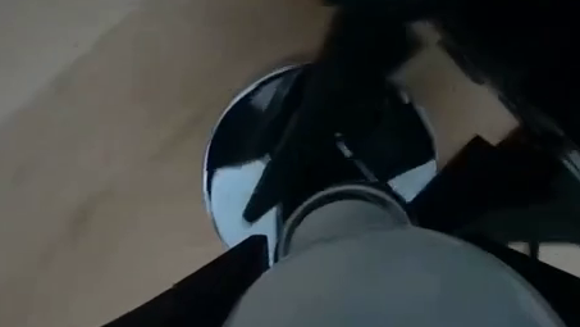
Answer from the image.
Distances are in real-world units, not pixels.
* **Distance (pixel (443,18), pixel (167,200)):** 0.138 meters.
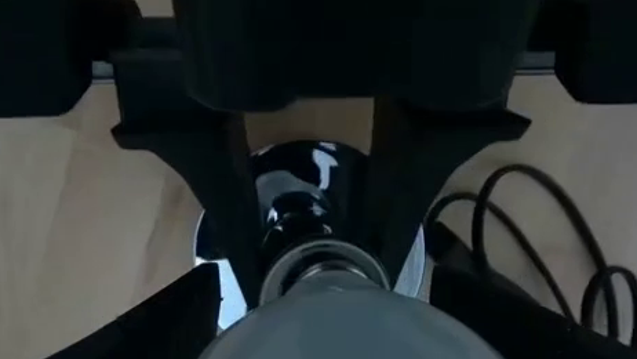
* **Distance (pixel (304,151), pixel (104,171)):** 0.090 meters.
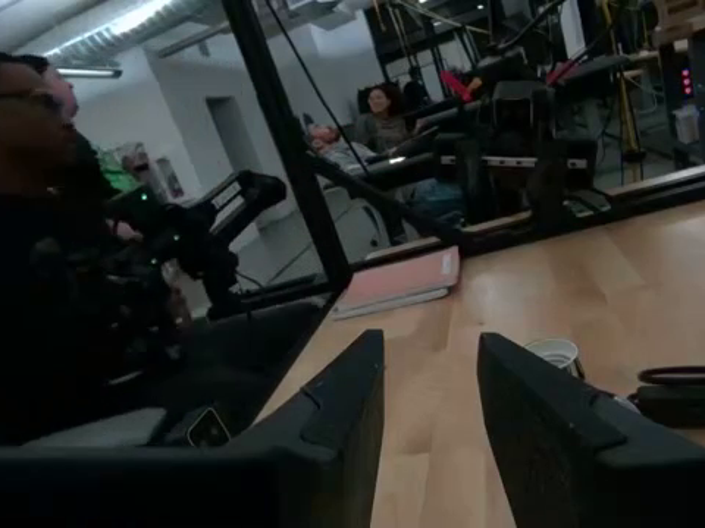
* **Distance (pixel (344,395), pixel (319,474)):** 0.023 meters.
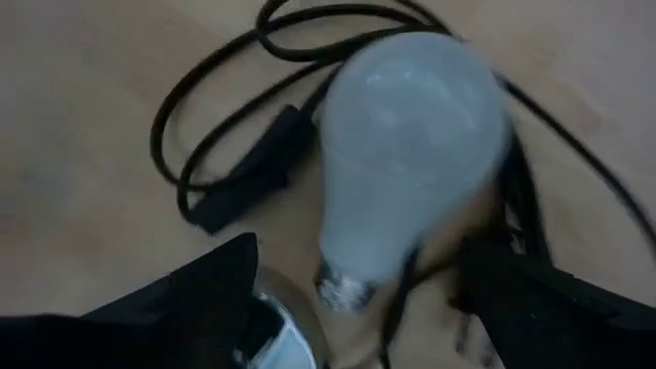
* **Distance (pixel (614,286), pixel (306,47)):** 0.162 meters.
